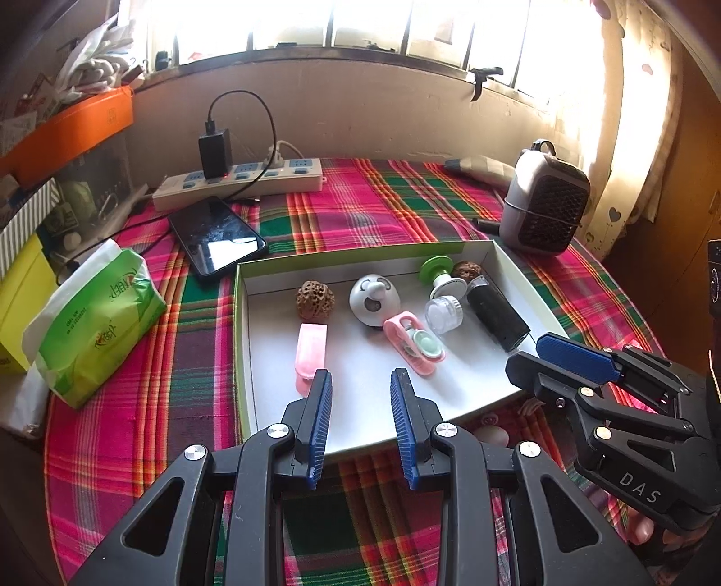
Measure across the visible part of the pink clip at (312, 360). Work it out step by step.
Actual size: about 1.7 cm
Edge pixels: (295, 359), (324, 361)
Size in pixels = sqrt((324 - 295)^2 + (361 - 359)^2) = 29 px
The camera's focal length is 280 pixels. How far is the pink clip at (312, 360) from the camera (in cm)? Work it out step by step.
Depth = focal length * actual size / size in pixels = 280 * 1.7 / 29 = 16.4 cm
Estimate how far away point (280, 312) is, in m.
0.212
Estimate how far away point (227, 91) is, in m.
0.332
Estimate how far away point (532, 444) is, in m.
0.065
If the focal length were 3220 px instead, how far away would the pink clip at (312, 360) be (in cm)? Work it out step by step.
Depth = focal length * actual size / size in pixels = 3220 * 1.7 / 29 = 188.8 cm
